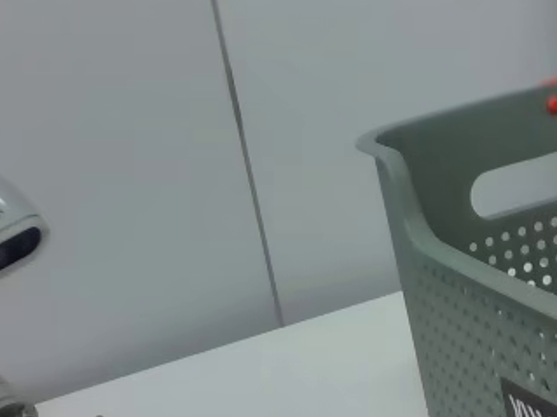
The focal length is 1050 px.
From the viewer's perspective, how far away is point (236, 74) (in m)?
0.849

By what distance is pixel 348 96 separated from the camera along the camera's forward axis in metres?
0.882

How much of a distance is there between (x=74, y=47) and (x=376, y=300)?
32.0 cm

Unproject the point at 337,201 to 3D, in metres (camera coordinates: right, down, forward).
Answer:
(0.051, -0.006, 0.900)

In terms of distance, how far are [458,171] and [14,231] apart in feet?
0.770

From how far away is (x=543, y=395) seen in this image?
1.275 ft

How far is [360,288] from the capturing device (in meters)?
0.924

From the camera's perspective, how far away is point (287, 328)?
0.858 m

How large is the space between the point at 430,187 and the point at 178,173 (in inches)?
13.12

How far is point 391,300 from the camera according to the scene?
2.874 ft

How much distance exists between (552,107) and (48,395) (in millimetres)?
477

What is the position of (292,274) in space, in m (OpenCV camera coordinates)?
(0.012, 0.057, 0.902)

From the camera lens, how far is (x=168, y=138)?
0.843 m

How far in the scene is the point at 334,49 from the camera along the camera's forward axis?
870 mm

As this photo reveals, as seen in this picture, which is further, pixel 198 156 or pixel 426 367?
pixel 198 156

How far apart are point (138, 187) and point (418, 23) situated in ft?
0.885

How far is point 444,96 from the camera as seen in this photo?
908 millimetres

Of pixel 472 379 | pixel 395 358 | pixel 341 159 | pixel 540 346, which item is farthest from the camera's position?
pixel 341 159

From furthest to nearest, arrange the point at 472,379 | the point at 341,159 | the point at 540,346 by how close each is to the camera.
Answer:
the point at 341,159 → the point at 472,379 → the point at 540,346

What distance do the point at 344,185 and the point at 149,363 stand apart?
0.730 feet

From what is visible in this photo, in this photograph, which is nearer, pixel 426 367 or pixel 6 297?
pixel 426 367

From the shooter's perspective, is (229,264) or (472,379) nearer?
(472,379)

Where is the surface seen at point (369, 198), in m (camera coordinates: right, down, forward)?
(0.078, -0.009, 0.908)
